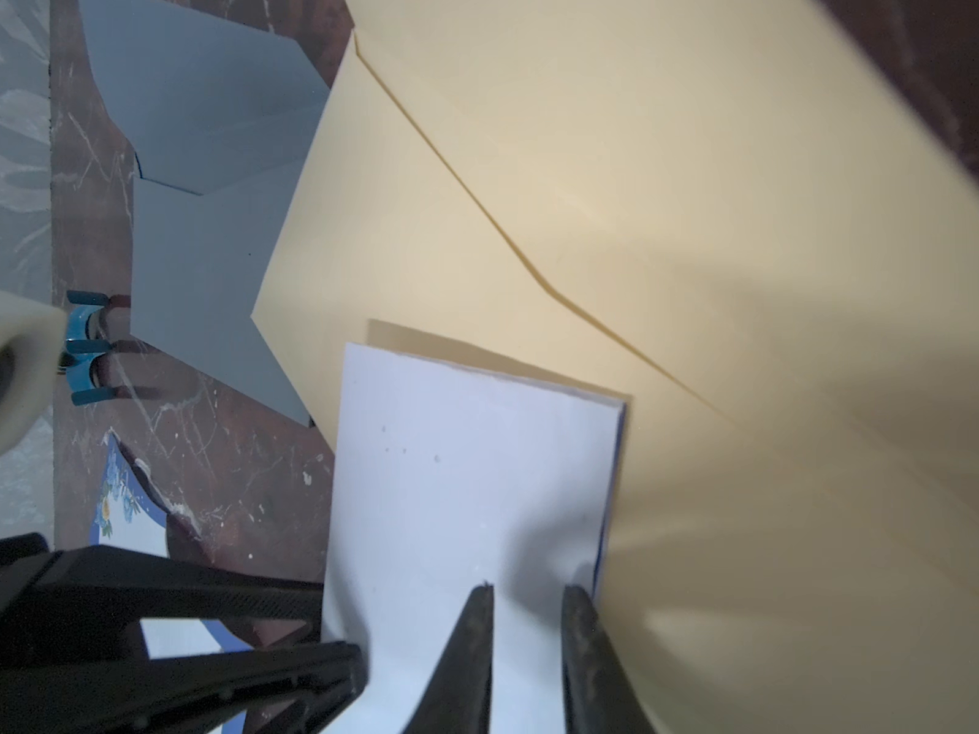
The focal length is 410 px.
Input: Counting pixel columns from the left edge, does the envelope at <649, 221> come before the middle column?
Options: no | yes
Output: no
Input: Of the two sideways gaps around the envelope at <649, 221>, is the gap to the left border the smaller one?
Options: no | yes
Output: no
